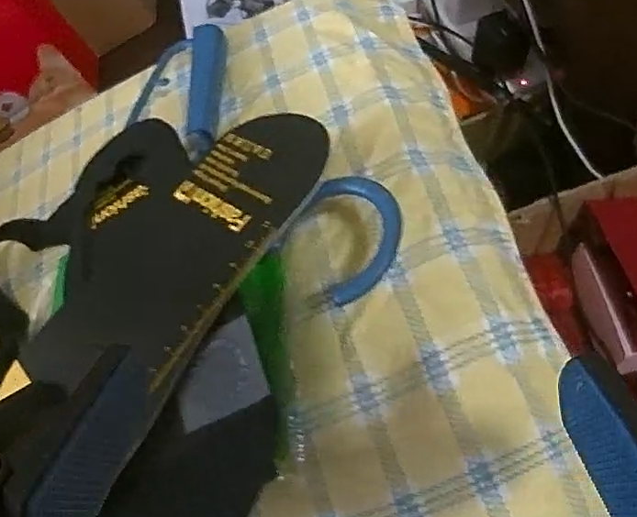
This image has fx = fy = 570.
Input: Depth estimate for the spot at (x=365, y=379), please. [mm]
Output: 220 mm or so.
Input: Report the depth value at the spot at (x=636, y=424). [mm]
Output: Looks like 79 mm.
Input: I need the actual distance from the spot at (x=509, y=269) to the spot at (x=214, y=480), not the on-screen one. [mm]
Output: About 145 mm apart.
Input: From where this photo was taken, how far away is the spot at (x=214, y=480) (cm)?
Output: Somewhere near 17 cm.
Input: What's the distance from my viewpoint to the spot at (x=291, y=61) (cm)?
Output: Close to 32 cm.
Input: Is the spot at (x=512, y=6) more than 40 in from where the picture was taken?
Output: nope
